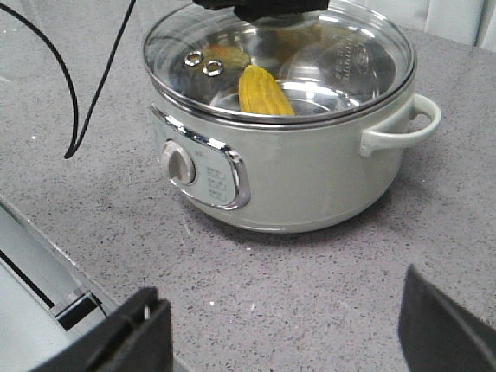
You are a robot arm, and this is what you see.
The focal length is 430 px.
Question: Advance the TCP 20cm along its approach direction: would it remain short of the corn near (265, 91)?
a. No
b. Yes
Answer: b

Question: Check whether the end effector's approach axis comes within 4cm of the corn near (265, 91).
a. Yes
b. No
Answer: a

